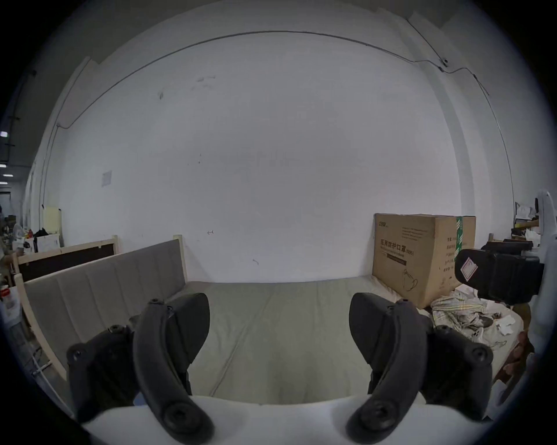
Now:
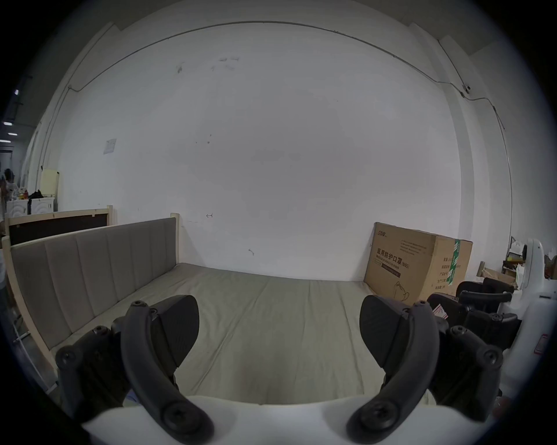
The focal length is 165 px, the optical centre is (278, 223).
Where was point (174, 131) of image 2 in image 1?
[165, 155]
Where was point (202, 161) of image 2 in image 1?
[196, 181]
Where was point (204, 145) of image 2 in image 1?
[196, 165]
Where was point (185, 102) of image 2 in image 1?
[172, 127]
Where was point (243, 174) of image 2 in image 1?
[236, 187]
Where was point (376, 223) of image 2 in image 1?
[375, 215]
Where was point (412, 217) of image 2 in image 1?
[411, 202]
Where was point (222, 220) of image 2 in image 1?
[223, 235]
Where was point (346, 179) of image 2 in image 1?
[338, 176]
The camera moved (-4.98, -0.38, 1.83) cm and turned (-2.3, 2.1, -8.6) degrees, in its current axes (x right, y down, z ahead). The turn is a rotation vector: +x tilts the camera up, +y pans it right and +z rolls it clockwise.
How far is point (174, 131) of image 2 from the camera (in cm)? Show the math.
Same point in image 1: (165, 155)
Lens distortion: too large to triangulate
Depth ≈ 102.9 cm
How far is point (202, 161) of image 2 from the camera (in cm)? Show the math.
Same point in image 1: (196, 181)
Lens distortion: too large to triangulate
Depth ≈ 106.6 cm
